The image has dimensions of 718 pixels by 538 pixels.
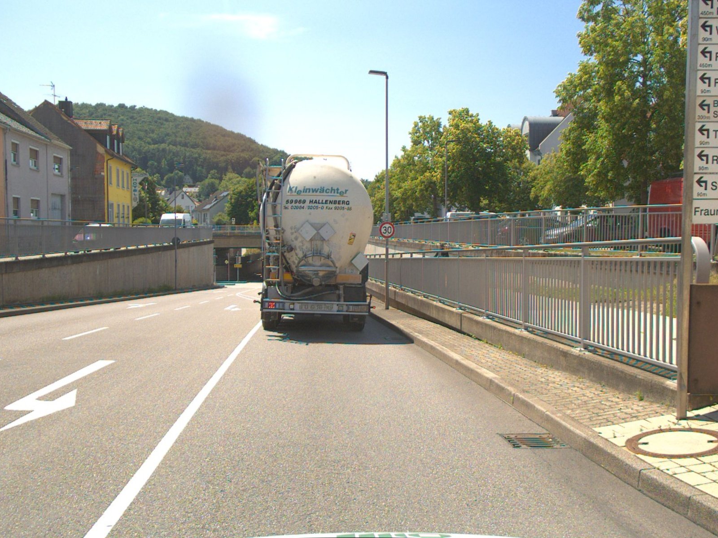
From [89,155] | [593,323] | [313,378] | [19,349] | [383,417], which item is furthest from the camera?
[89,155]

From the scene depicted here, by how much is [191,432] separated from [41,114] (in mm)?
63199

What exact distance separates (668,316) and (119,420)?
17.6 ft

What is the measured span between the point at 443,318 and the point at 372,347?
12.5 ft

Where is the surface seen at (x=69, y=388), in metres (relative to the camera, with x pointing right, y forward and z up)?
(-3.45, 8.64, -1.35)

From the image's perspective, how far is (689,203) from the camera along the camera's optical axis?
5964 mm

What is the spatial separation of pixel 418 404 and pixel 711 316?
324 centimetres

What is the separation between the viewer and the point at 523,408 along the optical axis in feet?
25.5

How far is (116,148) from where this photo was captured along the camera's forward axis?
2700 inches

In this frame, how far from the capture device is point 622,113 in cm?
2313

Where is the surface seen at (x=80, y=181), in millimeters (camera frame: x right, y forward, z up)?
(-24263, 62994, 7262)

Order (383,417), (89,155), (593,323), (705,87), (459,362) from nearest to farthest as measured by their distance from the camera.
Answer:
(705,87), (383,417), (593,323), (459,362), (89,155)

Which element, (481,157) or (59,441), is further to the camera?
(481,157)

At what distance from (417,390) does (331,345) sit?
5.56 meters

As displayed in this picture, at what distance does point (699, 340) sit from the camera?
6037mm

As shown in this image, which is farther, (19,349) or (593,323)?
(19,349)

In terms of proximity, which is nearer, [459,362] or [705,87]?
[705,87]

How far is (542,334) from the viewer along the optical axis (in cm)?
1101

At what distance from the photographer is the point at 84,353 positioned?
12088 millimetres

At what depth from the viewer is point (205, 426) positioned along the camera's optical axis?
22.3 feet

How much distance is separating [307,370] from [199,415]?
3430 millimetres

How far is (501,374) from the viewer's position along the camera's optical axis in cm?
942

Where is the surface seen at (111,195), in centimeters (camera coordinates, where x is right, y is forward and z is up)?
(-2238, 6537, 633)
